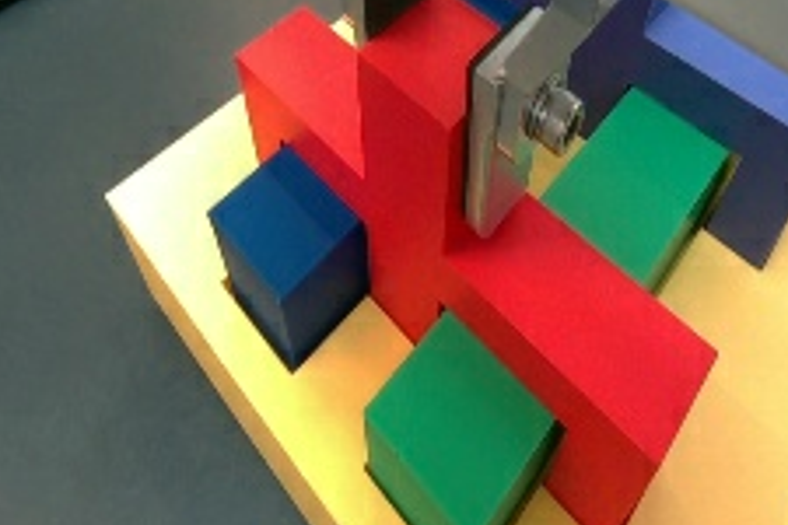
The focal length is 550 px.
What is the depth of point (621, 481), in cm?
12.6
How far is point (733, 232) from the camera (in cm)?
19.6
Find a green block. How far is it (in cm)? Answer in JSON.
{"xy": [457, 442], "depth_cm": 13.1}
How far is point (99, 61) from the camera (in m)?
0.33
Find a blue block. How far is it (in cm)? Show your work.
Pixel: (295, 253)
Opposite edges: (241, 303), (342, 201)
Size in the image = sqrt((342 - 241)^2 + (303 - 201)^2) = 144 px
Real size ≈ 4.5 cm
Depth = focal length * real size / size in the image = 550 * 4.5 / 144 = 17.2 cm
